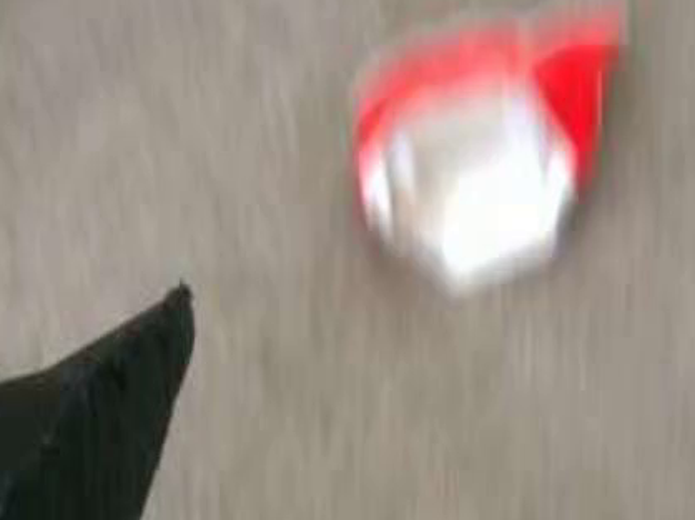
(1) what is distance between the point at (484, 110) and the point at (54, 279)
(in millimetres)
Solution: 291 millimetres
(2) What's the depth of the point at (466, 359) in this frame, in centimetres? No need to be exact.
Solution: 38 centimetres
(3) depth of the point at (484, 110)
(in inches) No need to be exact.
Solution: 14 inches
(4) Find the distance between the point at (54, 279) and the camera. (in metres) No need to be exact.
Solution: 0.52 metres
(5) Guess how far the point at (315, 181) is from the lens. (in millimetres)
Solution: 469 millimetres
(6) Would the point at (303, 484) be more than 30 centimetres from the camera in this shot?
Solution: yes
